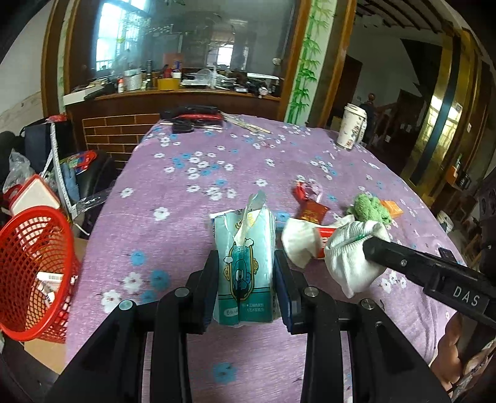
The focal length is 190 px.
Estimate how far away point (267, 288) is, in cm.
10.1
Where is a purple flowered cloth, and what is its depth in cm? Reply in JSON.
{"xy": [152, 234], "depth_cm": 22.9}
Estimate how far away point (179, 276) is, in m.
0.195
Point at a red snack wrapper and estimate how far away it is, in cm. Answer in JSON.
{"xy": [312, 211], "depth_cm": 28.3}
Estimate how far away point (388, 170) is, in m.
0.600
